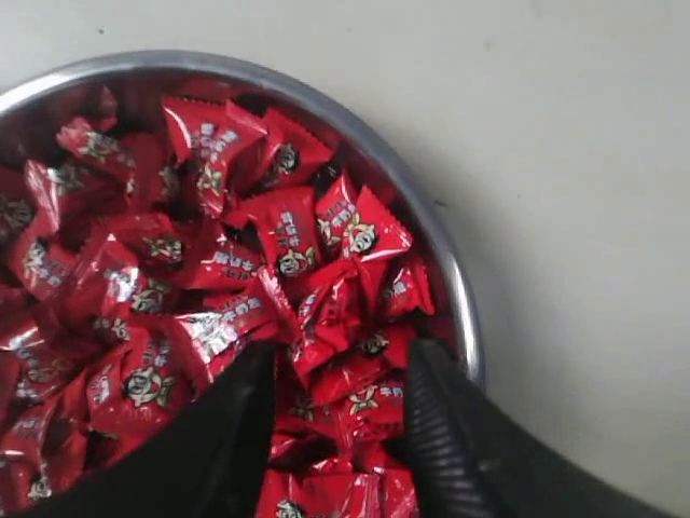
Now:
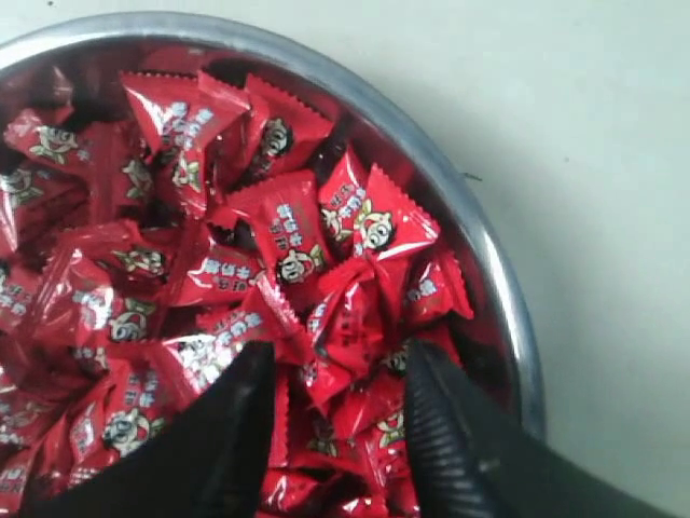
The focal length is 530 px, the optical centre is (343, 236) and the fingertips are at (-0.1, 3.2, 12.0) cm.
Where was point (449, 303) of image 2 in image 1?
[415, 302]
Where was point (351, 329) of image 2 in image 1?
[336, 315]
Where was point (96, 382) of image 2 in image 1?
[113, 347]
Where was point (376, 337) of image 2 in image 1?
[355, 322]
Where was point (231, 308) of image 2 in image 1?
[236, 292]
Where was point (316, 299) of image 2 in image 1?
[307, 290]
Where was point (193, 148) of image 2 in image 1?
[218, 161]
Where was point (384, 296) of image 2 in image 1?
[364, 291]
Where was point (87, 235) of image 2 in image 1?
[124, 223]
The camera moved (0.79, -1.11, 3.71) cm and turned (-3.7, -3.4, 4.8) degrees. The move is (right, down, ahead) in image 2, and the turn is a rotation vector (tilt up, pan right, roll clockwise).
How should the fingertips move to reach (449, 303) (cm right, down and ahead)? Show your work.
In image 1: (415, 302)
Lens distortion: small
Without the rotation = (415, 302) rotated by (3.7, 3.4, -4.8) degrees = (451, 260)
Shift in y = 260 − 303 = -43 px
Pixels from centre = 260 − 236 = 24 px
Depth = (focal length × move down − pixels from centre × move ahead) ÷ shift = (530 × (-1.11) − 24 × 3.71) ÷ (-43) = (-588.3 − 89.04) ÷ (-43) = -677.34 ÷ (-43) = 15.8 cm
Right of the camera = (x − centre x) × depth ÷ focal length = (449 − 343) × 15.8 ÷ 530 = 3.2 cm
Down from the camera = (y − centre y) × depth ÷ focal length = (303 − 236) × 15.8 ÷ 530 = 2.0 cm
From the fingertips = (right, down, depth) − fingertips = (3.2, 2.0, 15.8) − (-0.1, 3.2, 12.0) = (3.3, -1.2, 3.8) cm
Between the fingers? no
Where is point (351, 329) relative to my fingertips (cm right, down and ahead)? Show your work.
In image 1: (336, 315)
Lens distortion: small
Without the rotation = (336, 315) rotated by (3.7, 3.4, -4.8) degrees = (373, 279)
Shift in y = 279 − 329 = -50 px
Pixels from centre = 279 − 236 = 43 px
Depth = (focal length × move down − pixels from centre × move ahead) ÷ shift = (530 × (-1.11) − 43 × 3.71) ÷ (-50) = (-588.3 − 159.53) ÷ (-50) = -747.83 ÷ (-50) = 15.0 cm
Right of the camera = (x − centre x) × depth ÷ focal length = (351 − 343) × 15.0 ÷ 530 = 0.2 cm
Down from the camera = (y − centre y) × depth ÷ focal length = (329 − 236) × 15.0 ÷ 530 = 2.6 cm
From the fingertips = (right, down, depth) − fingertips = (0.2, 2.6, 15.0) − (-0.1, 3.2, 12.0) = (0.3, -0.6, 3.0) cm
Between the fingers? no
